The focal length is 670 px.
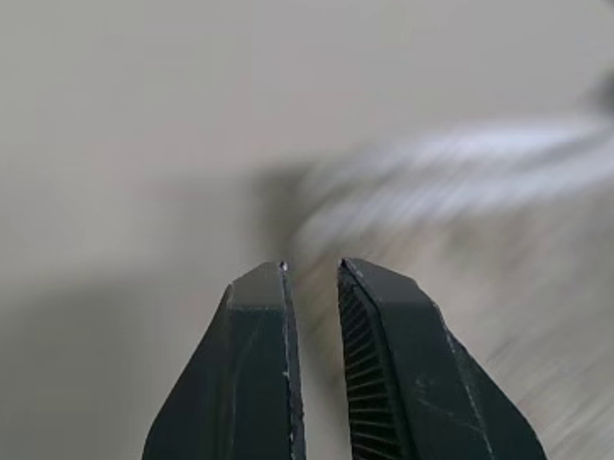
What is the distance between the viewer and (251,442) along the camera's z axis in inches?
2.45

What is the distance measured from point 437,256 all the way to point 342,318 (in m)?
0.062

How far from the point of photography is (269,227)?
0.160 m

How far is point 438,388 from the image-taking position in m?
0.069

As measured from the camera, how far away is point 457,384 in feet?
0.230

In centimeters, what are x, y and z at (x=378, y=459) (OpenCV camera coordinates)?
(0.7, 2.4, 7.1)

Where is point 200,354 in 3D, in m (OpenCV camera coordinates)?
(-0.012, 0.014, 0.074)

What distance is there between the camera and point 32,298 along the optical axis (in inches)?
4.60

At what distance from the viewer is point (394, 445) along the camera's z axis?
0.065 m

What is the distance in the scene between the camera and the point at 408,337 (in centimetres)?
7.5

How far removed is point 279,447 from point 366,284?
0.092ft

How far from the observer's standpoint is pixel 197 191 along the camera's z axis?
15.9 centimetres

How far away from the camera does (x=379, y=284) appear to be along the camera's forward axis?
0.085 metres

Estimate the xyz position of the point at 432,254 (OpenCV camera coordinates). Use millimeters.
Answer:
(27, 5, 150)
